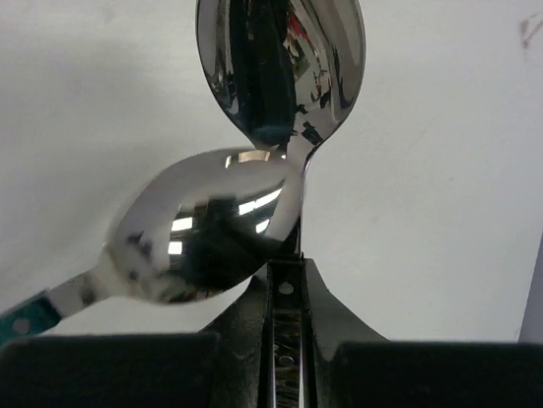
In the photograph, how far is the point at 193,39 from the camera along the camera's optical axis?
197 mm

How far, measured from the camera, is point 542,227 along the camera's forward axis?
16.01 inches

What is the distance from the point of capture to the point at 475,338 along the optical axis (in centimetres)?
3.2

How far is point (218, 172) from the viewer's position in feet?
0.399

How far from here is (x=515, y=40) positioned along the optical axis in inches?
12.15

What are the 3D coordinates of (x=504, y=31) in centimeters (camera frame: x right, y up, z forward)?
(18.6, 13.8, 30.0)

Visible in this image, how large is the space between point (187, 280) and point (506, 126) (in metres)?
0.328

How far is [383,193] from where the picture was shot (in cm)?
28.3

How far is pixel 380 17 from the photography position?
9.58 inches

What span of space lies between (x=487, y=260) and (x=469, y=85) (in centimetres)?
17.8

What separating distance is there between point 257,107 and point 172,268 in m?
0.055

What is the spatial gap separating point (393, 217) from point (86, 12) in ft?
0.761

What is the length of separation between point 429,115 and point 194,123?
0.583 ft

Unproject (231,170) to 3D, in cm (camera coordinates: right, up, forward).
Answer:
(-1.2, 1.0, 12.1)

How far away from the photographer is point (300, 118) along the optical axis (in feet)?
0.364

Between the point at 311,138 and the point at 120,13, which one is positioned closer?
the point at 311,138

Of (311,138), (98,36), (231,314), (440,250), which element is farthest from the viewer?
(440,250)

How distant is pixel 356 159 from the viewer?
263mm

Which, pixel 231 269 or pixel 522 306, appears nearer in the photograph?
pixel 231 269

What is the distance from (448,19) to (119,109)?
0.759ft

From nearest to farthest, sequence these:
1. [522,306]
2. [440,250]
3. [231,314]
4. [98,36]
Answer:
1. [231,314]
2. [98,36]
3. [440,250]
4. [522,306]

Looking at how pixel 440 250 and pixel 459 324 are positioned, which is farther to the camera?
pixel 459 324

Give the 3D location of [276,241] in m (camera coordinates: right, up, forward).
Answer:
(0.002, -0.012, 0.122)
